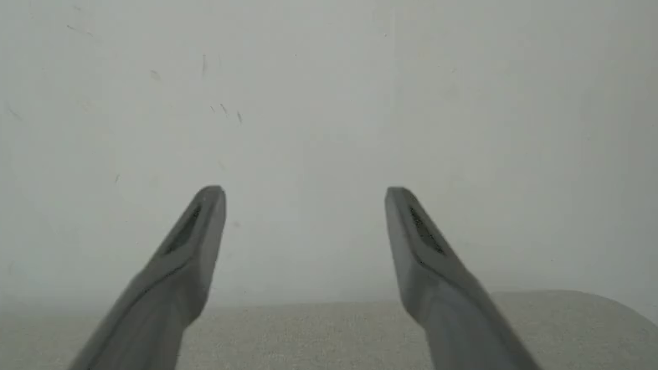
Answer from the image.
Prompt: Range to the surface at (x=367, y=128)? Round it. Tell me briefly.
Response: About 0.53 m from the camera.

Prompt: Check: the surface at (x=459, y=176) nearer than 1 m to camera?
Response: yep

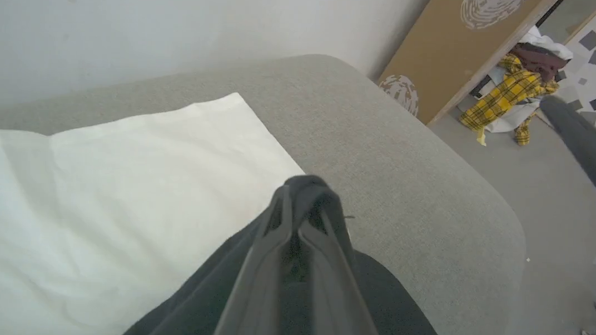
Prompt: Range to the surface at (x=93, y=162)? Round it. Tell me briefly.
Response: About 0.24 m from the camera.

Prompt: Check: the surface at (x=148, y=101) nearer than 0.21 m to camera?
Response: nope

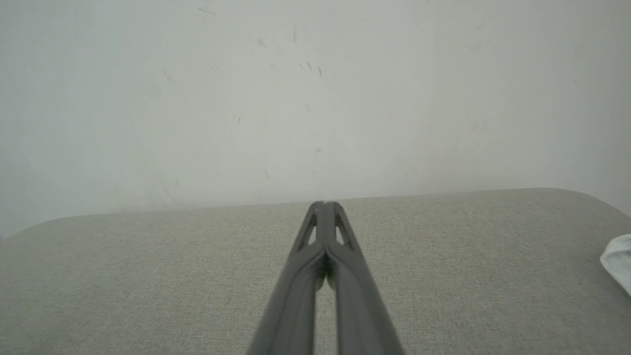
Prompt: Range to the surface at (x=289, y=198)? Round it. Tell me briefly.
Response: About 0.63 m from the camera.

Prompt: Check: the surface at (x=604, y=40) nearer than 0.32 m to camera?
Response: nope

